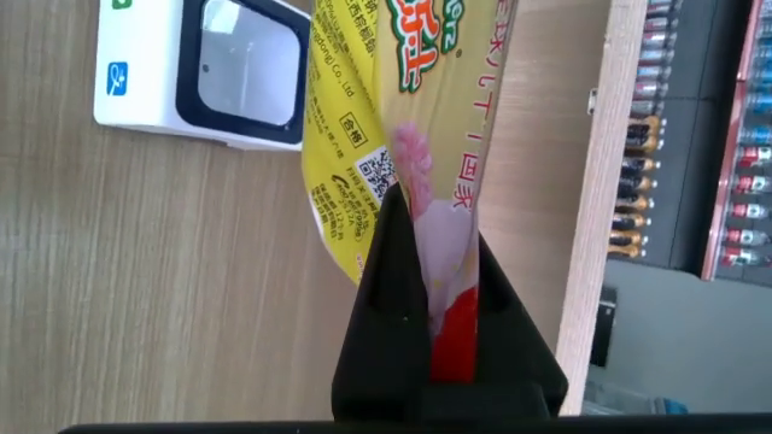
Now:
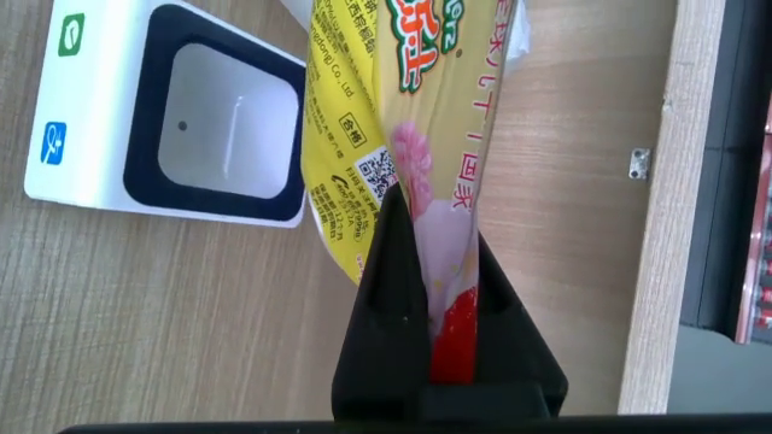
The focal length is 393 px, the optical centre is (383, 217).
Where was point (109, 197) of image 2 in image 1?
[164, 119]
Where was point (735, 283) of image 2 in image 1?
[704, 227]
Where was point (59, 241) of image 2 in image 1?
[119, 162]
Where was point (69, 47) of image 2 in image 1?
[122, 2]
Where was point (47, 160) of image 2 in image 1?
[113, 93]
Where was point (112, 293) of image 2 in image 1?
[159, 207]
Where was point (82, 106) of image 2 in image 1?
[139, 48]
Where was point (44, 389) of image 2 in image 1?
[116, 279]
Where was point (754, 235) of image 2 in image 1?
[722, 182]
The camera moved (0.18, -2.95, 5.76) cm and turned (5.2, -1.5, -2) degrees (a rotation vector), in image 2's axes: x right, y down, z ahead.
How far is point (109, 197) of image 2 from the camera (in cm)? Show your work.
Same point in image 1: (164, 119)
Lens distortion: small
Corrected for the turn = (164, 119) rotated by (-5.2, 1.5, 2) degrees = (184, 150)
Shift in x = 184 - 109 = 75 px
Pixels from centre = 184 - 383 = -199 px
Depth = (focal length · move right - pixels from centre · move ahead) / shift = (393 · 0.18 - (-199) · 5.76) / 75 = (70.74 - (-1146.24)) / 75 = 1216.98 / 75 = 16.2 cm
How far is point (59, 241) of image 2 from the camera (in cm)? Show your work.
Same point in image 1: (119, 162)
Lens distortion: small
Corrected for the turn = (119, 162) rotated by (-5.2, 1.5, 2) degrees = (137, 190)
Shift in x = 137 - 59 = 78 px
Pixels from centre = 137 - 383 = -246 px
Depth = (focal length · move right - pixels from centre · move ahead) / shift = (393 · 0.18 - (-246) · 5.76) / 78 = (70.74 - (-1416.96)) / 78 = 1487.7 / 78 = 19.1 cm
